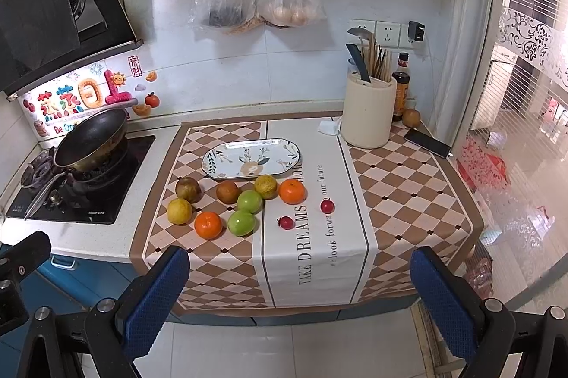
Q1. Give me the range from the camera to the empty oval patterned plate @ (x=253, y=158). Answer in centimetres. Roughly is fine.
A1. 76 cm.

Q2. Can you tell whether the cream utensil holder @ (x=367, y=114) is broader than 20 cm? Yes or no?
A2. No.

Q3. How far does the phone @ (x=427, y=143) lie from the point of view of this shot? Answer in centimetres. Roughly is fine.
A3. 79 cm.

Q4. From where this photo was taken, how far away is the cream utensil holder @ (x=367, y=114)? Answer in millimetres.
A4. 709 mm.

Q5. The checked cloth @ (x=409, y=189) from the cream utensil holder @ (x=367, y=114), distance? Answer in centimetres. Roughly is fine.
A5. 24 cm.

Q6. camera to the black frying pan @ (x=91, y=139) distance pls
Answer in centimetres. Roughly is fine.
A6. 74 cm.

